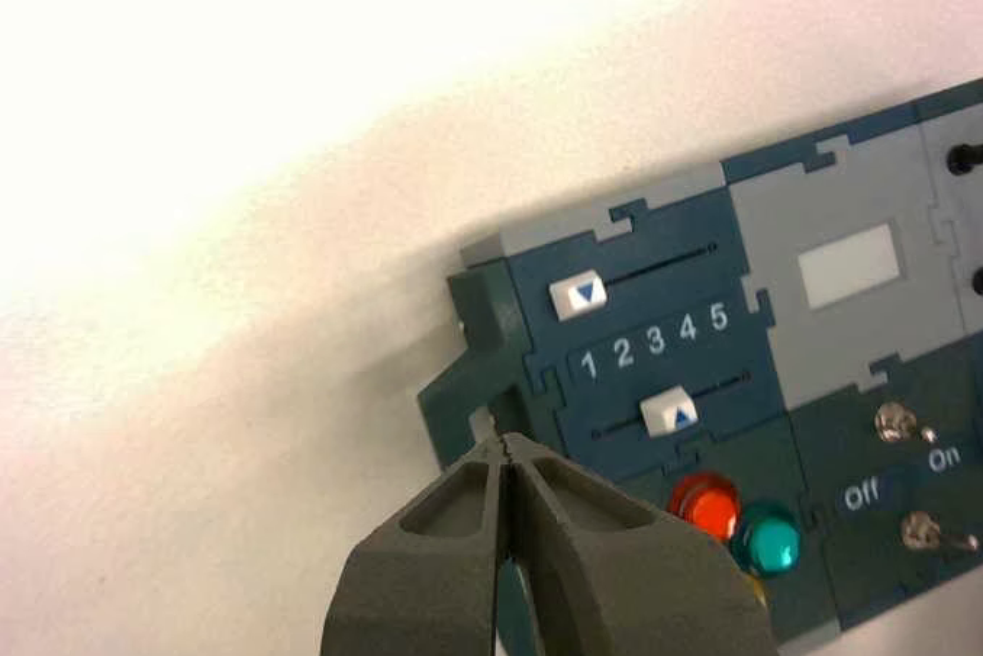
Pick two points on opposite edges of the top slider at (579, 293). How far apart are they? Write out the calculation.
True size: about 2.0 cm
Opposite edges: (552, 303), (603, 286)
Apparent size = sqrt((603 - 552)^2 + (303 - 286)^2) = 54 px
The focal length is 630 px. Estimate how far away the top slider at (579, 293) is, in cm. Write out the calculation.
Depth = focal length * true size / apparent size = 630 * 2.0 / 54 = 23.3 cm
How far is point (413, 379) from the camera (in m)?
0.323
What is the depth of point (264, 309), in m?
0.306
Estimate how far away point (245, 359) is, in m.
0.306
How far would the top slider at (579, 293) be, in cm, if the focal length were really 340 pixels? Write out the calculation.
Depth = focal length * true size / apparent size = 340 * 2.0 / 54 = 12.6 cm
